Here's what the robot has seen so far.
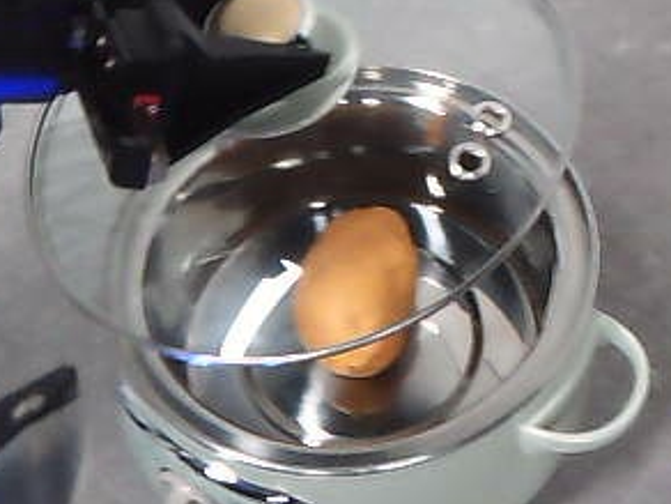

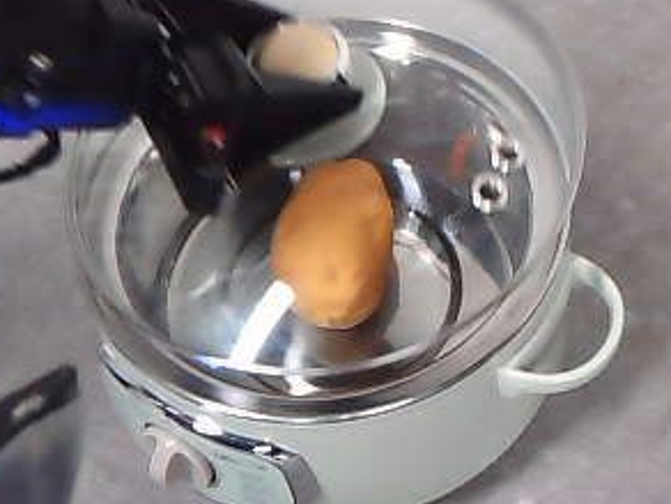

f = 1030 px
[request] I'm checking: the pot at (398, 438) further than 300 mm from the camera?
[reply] Yep.
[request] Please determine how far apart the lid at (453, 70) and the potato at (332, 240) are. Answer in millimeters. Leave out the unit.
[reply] 107
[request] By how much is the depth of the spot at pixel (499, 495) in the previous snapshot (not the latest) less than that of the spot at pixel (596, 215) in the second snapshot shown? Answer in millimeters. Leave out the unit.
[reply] 143
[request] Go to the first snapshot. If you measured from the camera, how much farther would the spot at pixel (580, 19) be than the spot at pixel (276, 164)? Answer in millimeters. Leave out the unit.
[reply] 193
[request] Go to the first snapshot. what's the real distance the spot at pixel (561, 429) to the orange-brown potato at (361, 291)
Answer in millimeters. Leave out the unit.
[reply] 118
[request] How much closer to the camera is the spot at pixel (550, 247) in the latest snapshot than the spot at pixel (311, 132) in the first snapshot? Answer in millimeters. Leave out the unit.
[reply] 92
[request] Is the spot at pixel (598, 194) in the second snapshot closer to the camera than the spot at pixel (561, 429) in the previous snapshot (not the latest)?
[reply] Nope.
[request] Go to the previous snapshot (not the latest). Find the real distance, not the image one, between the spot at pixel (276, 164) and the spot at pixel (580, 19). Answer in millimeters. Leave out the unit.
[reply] 315
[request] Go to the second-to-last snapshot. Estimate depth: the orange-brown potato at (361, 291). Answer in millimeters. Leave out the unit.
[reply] 518
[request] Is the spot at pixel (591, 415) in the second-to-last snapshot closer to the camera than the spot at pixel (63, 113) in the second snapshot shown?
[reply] Nope.
